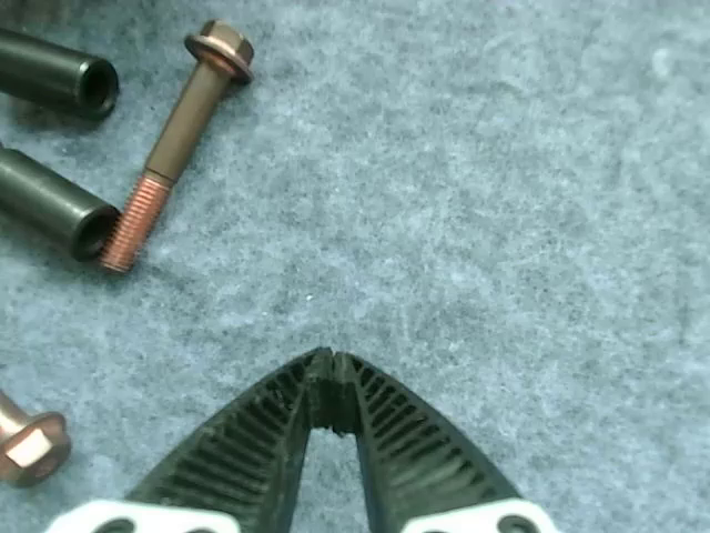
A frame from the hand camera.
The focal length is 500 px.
Prompt: From where this photo was taken, how far away is pixel <90, 253>? I need it in cm. Tell me briefly.
Response: 13.7 cm from the camera.

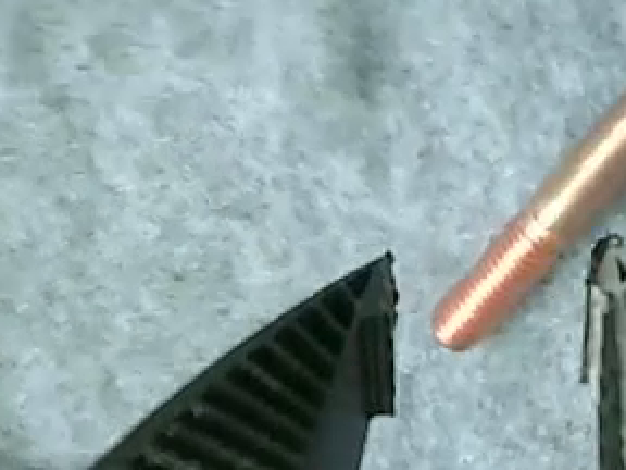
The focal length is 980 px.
Prompt: From where this photo was taken, how far away is pixel <142, 325>? I need it in cm. Tell me briefly.
Response: 18.6 cm from the camera.

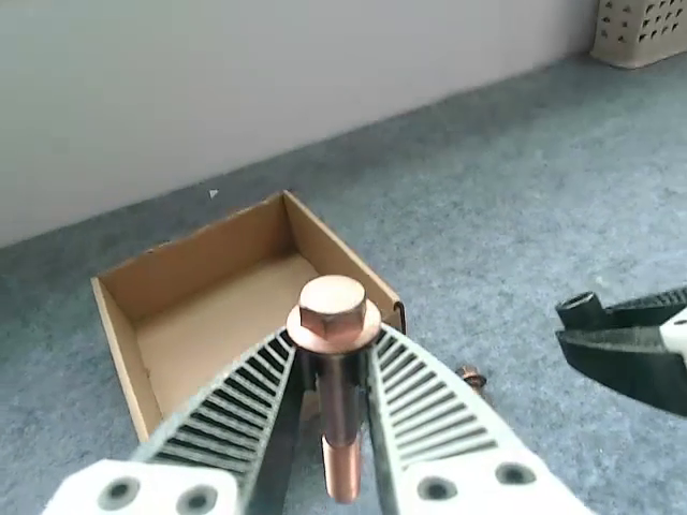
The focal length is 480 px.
Prompt: From where this photo was taken, how far away is pixel <654, 50>? I need it in cm. Tell me briefly.
Response: 56.2 cm from the camera.

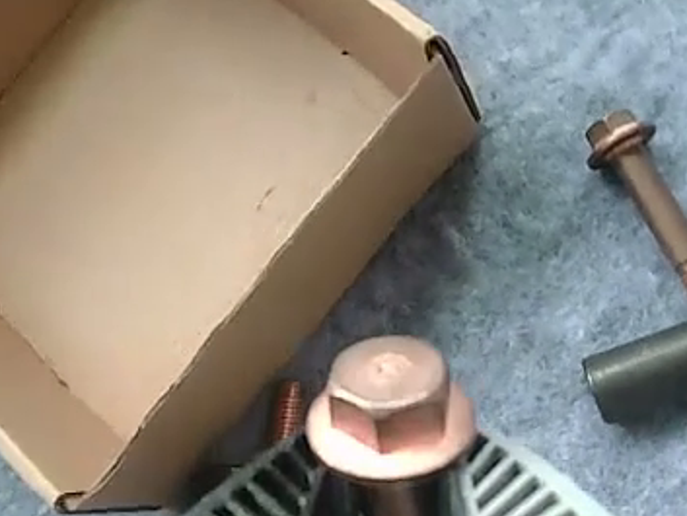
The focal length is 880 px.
Prompt: From where this photo was taken, how far away is pixel <388, 478>? I need it in cm. Tell me briefly.
Response: 11.3 cm from the camera.

